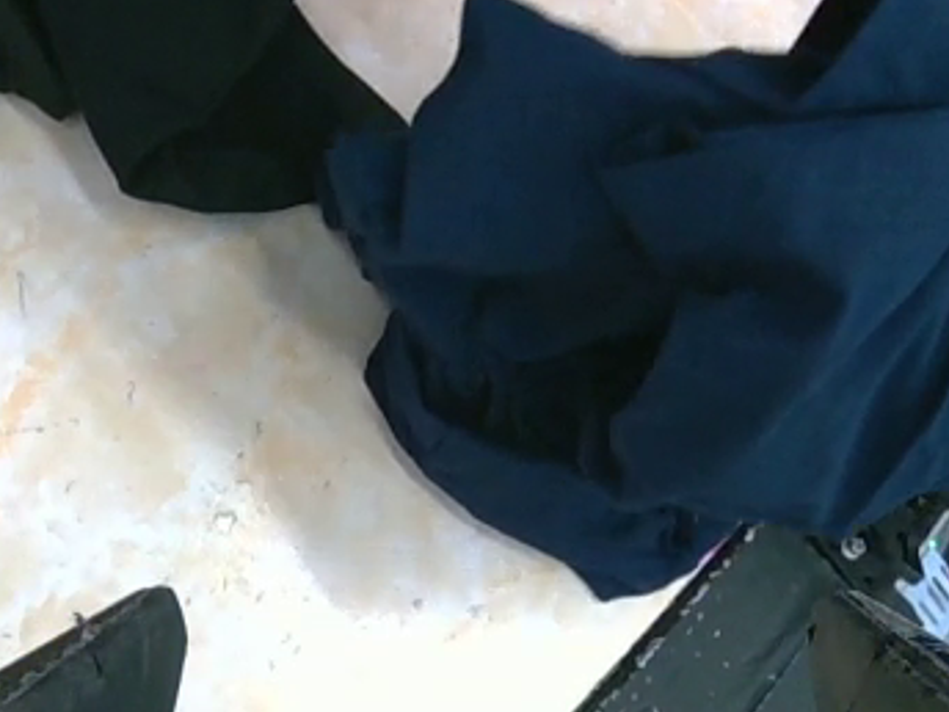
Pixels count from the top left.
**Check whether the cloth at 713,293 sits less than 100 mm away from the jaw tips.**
no

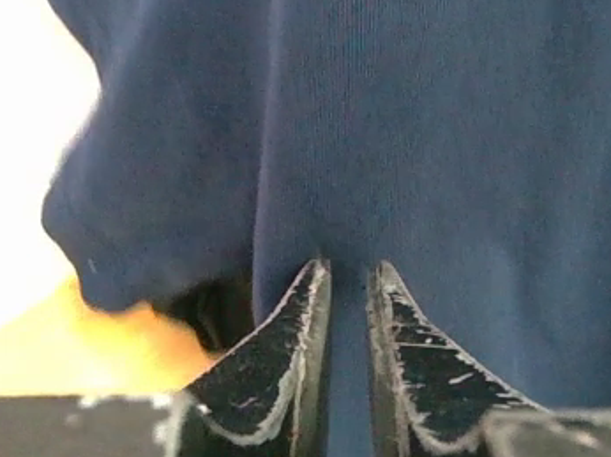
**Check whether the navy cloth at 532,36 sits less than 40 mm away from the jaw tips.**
no

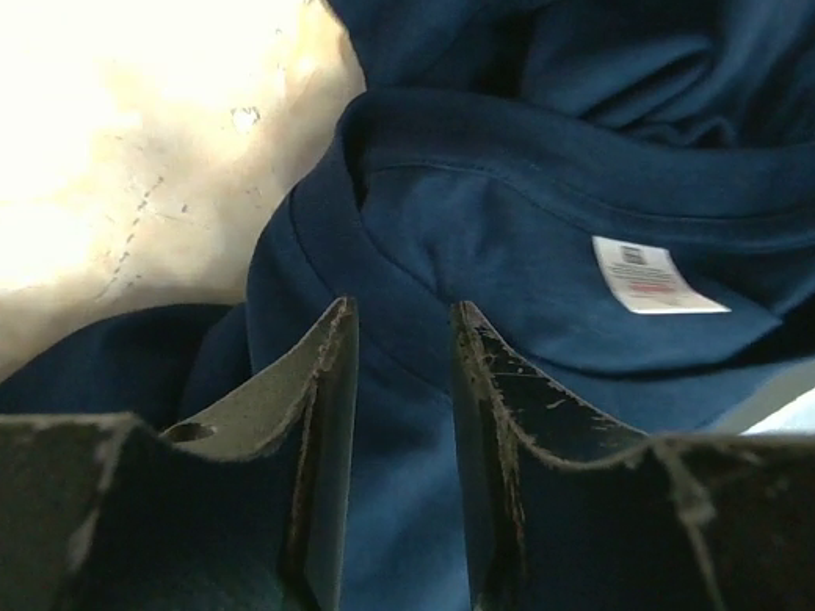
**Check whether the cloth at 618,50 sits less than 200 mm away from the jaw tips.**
yes

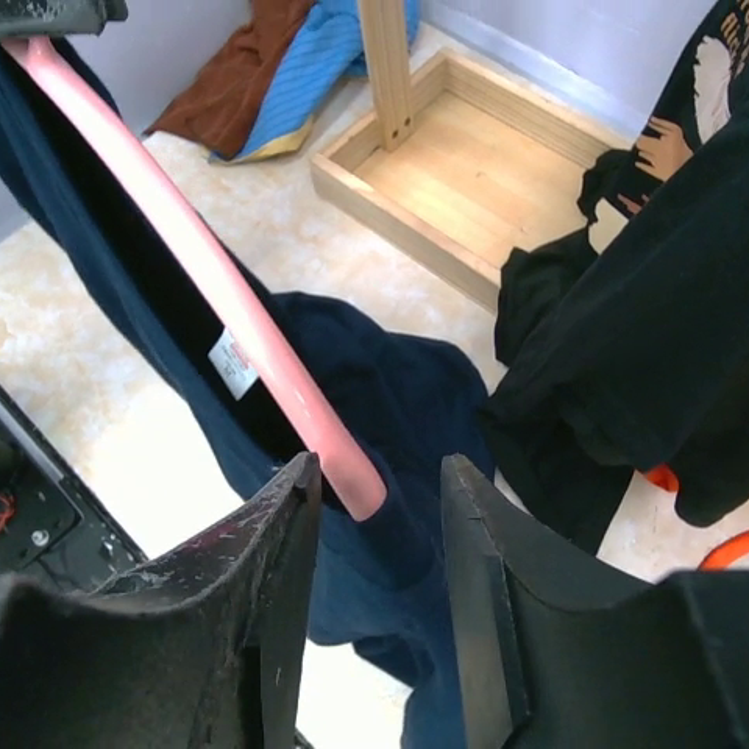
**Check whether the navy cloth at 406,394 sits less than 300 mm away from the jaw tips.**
no

